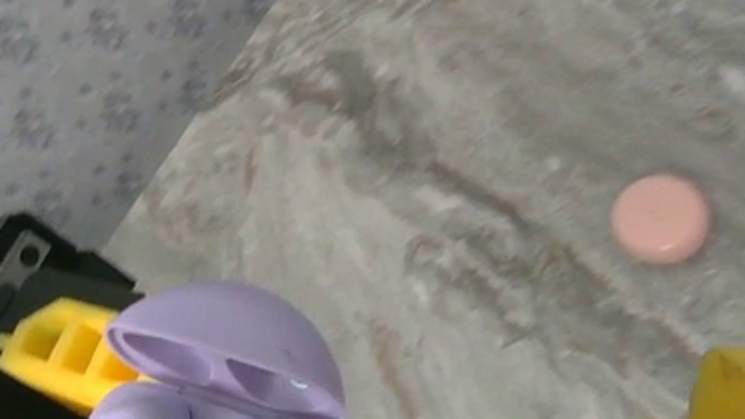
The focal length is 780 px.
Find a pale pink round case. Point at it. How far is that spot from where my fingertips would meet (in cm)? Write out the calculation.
Where the fingertips would meet: pixel (309, 391), depth ~ 9.3 cm
Pale pink round case: pixel (662, 216), depth ~ 40.8 cm
Ahead = object depth - fingertip depth = 40.8 - 9.3 = 31.5 cm
Right of the fingertips ~ 18.9 cm
Down from the fingertips ~ 2.8 cm
Distance = sqrt(ahead**2 + right**2 + down**2) = sqrt(31.5**2 + 18.9**2 + 2.8**2) = 36.8 cm
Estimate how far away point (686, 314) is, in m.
0.396
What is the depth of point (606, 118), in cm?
48.1
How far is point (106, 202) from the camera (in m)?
0.796
